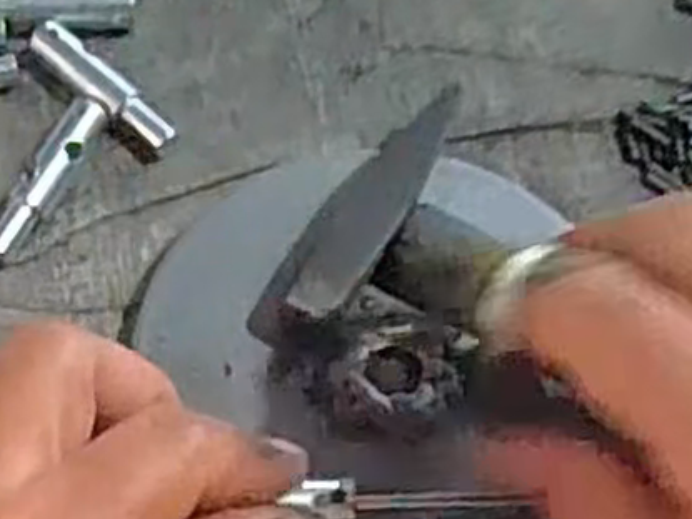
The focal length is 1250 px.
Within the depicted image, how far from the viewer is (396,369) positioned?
31.0 centimetres

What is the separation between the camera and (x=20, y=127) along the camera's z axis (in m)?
0.342

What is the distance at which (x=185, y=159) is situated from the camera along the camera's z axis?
34.2cm

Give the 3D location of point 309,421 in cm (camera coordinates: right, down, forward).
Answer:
(-0.9, 3.9, 30.5)

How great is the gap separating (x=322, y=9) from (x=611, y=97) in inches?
3.35

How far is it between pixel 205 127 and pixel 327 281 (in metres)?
0.069

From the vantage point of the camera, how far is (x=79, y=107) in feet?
1.101

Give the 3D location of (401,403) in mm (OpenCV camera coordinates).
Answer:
(13, 35, 307)

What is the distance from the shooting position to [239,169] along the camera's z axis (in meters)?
0.344

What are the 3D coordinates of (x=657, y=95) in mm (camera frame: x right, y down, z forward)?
(85, -45, 374)

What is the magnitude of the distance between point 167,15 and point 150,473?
169mm

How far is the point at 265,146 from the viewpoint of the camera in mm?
348

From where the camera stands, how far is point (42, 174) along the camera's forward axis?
325 millimetres

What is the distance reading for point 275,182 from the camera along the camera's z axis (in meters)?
0.341

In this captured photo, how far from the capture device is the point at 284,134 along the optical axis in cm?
35.1
